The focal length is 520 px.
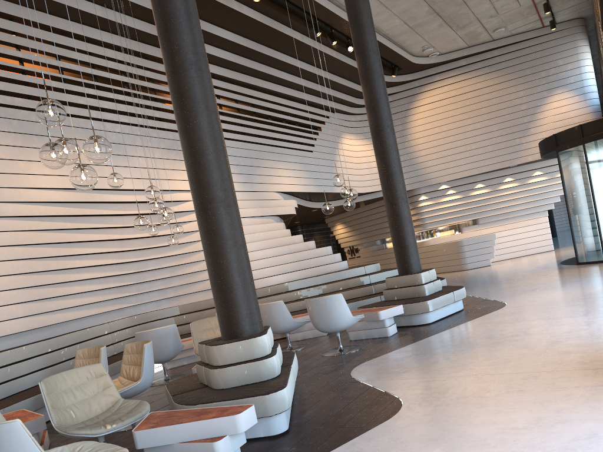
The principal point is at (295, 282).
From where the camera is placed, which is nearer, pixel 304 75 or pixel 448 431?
pixel 448 431

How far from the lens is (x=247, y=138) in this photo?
11.0 metres

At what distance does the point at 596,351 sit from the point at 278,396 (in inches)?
107

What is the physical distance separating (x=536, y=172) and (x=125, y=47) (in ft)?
40.0

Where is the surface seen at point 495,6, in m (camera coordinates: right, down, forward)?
(4.65, -6.41, 12.05)

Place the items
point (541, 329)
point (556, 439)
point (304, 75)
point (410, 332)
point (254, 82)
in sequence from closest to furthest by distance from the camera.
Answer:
point (556, 439), point (541, 329), point (410, 332), point (254, 82), point (304, 75)

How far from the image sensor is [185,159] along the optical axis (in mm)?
4398

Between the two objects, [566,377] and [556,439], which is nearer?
[556,439]

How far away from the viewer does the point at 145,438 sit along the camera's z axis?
3399 mm

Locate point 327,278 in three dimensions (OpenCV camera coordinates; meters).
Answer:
(0.62, -0.08, 9.94)

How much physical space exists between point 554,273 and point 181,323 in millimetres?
7257

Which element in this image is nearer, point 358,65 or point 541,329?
point 541,329

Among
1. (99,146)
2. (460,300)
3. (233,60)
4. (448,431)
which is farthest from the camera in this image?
(233,60)

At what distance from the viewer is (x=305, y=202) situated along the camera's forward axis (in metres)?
14.4

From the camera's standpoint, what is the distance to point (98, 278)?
8.15 metres

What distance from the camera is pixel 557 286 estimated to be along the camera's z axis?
8.41m

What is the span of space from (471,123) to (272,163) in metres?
6.78

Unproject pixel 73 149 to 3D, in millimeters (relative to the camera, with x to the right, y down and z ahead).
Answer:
(-1373, -819, 3210)

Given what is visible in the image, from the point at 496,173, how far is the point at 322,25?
730cm

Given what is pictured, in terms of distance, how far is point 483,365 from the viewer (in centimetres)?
463

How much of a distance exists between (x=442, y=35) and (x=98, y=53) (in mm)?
8898

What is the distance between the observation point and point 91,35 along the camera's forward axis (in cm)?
791

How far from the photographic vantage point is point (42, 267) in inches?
270
